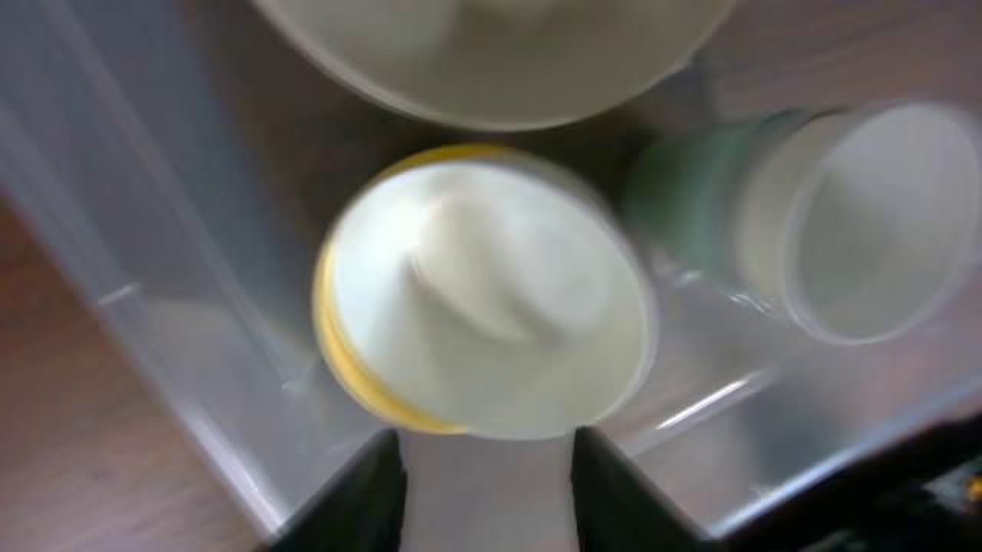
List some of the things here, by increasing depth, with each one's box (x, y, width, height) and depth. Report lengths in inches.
white paper cup: [735, 103, 247, 240]; 7.5 in
green cup: [624, 110, 188, 183]; 7.8 in
white bowl: [255, 0, 480, 130]; 7.9 in
white bowl: [331, 153, 327, 286]; 8.5 in

